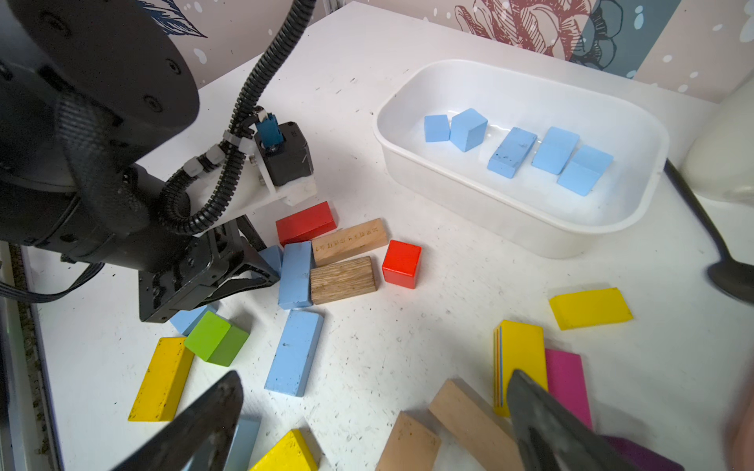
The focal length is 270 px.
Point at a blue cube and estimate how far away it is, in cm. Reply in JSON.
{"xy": [587, 165], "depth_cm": 25.6}
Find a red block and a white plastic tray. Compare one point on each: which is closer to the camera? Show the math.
Red block: pixel (312, 221), depth ~ 28.5 cm
White plastic tray: pixel (553, 221), depth ~ 19.3 cm
Compare the depths: 19.3 < 28.5
Closer: white plastic tray
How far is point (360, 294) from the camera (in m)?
0.25
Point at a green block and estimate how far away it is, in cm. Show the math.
Position in the image: (216, 339)
Opposite edges: (195, 327), (236, 353)
Span in the image = sqrt((236 - 195)**2 + (353 - 327)**2) = 49 px
Actual span ~ 4.0 cm
Distance = focal length * actual span / span in the image = 270 * 4.0 / 49 = 22.0 cm
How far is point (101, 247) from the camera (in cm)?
14.4
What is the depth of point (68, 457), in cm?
21.3
